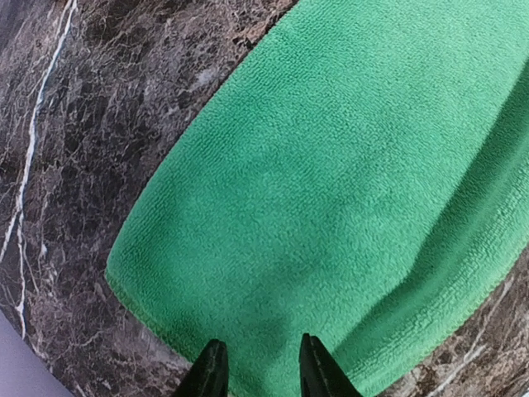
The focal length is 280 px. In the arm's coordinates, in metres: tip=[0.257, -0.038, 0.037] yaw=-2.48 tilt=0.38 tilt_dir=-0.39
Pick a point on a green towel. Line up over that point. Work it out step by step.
Green towel: pixel (340, 200)
Where the gripper would land: (273, 321)
Error right in the image ≈ 0.026 m
Error up in the image ≈ 0.052 m
Image right, in the arm's axes = (cos(yaw), sin(yaw)) = (cos(-2.48), sin(-2.48)) = (-0.789, -0.614)
Image up, in the arm's axes = (-sin(yaw), cos(yaw)) = (0.614, -0.789)
Move = error right × image right + error up × image up = 0.026 × (-0.789, -0.614) + 0.052 × (0.614, -0.789) = (0.011, -0.057) m
New position = tip + move = (0.257, -0.038) + (0.011, -0.057) = (0.268, -0.095) m
Length of the move = √(0.011² + (-0.057)²) = 0.058 m
Already lined up (within 0.02 m)? 0.058 ≥ 0.02, so no
